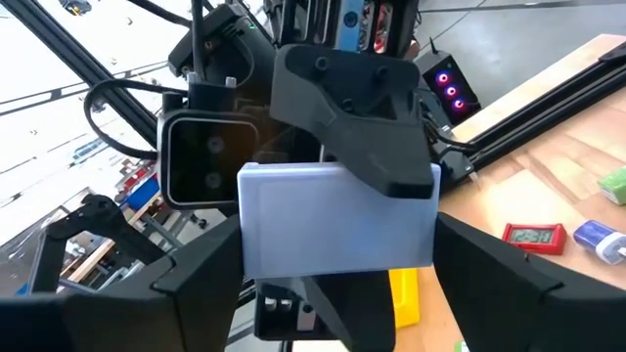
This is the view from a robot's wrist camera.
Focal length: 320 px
Query: The spot at pixel (x=415, y=245) from the spot at pixel (x=495, y=93), distance in cm? Round it.
Result: About 273 centimetres apart.
Query: Determine the distance from the spot at pixel (x=489, y=330) to the spot at pixel (x=142, y=36). In cm, please. Round it.
Result: My estimate is 508 centimetres.
Query: camera to the spot at pixel (x=489, y=330) distance pls
In cm, please. Round it.
Result: Maybe 7 centimetres.
Query: How far does the spot at pixel (x=208, y=312) lie from the point of view of this shot in cm? Round it.
Result: Its depth is about 7 centimetres.
Query: Which is further off, the spot at pixel (x=142, y=36) or the spot at pixel (x=161, y=280)?
Result: The spot at pixel (x=142, y=36) lies farther out.
Query: Who is nearer to the camera, the spot at pixel (x=415, y=245) or the spot at pixel (x=65, y=137)?
Result: The spot at pixel (x=415, y=245) is closer to the camera.
